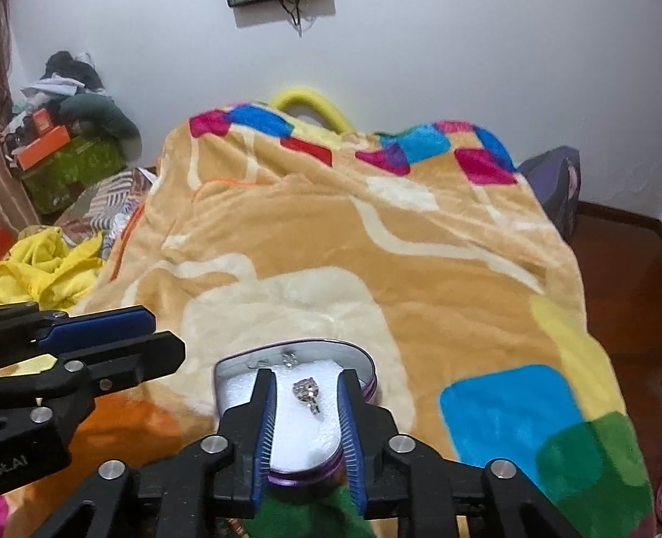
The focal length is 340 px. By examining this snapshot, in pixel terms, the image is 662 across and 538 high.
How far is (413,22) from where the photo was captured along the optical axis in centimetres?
100.9

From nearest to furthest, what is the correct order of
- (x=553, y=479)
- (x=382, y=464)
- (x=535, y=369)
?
(x=382, y=464) < (x=553, y=479) < (x=535, y=369)

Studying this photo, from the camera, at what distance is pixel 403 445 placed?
0.245 feet

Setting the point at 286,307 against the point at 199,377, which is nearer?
the point at 199,377

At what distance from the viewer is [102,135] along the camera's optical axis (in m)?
1.336

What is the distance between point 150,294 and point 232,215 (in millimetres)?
127

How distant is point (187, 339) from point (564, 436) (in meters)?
0.289

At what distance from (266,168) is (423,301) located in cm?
39.3

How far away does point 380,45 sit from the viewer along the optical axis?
1.101 metres

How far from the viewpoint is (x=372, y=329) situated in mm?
248

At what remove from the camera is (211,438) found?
7.3cm

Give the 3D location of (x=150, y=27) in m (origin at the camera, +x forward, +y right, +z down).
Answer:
(1.081, -0.784, -1.143)

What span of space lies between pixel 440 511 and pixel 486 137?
0.719 m

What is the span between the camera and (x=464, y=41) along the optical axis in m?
1.015

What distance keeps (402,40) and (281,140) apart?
89.1cm

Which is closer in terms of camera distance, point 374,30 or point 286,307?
point 286,307

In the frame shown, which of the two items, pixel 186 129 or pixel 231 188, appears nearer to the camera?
pixel 231 188

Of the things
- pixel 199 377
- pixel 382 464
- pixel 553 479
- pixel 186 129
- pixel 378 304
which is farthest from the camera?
pixel 186 129

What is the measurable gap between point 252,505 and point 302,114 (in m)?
1.448

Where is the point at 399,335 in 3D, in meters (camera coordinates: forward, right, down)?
(0.239, 0.050, 0.048)

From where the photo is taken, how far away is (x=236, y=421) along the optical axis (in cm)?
8.6

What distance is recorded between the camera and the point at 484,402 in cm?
18.7

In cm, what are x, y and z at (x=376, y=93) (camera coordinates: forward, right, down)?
(123.6, 19.8, -72.1)
